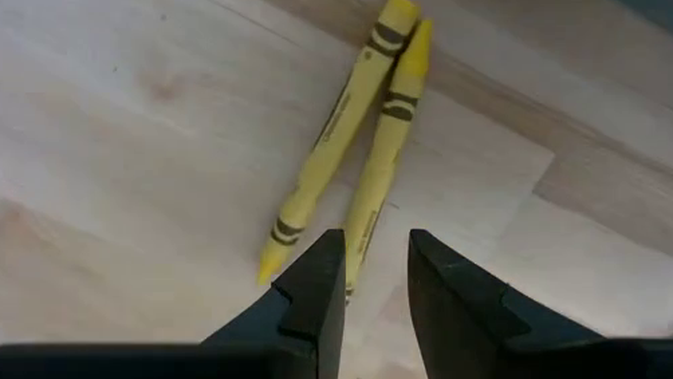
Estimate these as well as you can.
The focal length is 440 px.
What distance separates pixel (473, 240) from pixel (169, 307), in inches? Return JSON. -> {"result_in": 4.1}
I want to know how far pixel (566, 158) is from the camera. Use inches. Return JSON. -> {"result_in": 5.0}
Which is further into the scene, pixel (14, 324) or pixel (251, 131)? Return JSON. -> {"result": "pixel (14, 324)"}
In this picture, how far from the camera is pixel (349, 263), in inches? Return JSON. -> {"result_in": 5.4}
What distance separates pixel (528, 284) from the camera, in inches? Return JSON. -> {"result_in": 5.6}
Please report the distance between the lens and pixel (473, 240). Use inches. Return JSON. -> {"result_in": 5.4}
